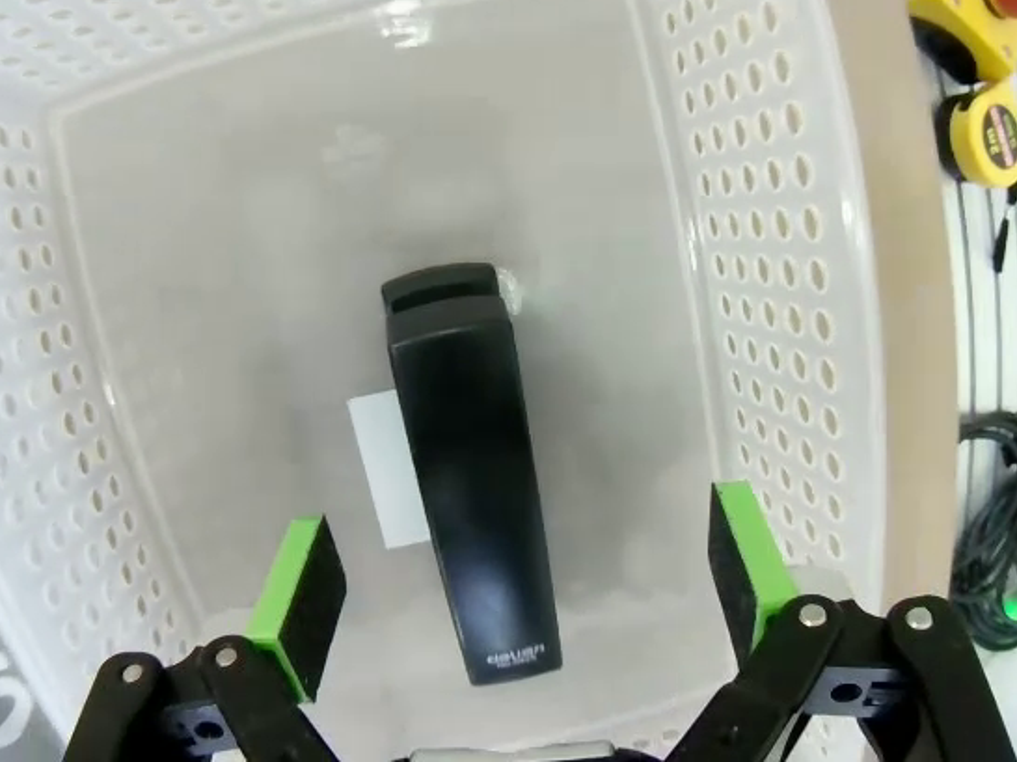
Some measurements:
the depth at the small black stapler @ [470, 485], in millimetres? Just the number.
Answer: 159
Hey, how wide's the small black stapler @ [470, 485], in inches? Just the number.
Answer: 1
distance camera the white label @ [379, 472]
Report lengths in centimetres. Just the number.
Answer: 20
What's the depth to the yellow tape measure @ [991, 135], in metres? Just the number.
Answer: 0.30
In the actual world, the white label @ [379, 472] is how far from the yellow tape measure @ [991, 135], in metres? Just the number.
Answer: 0.38
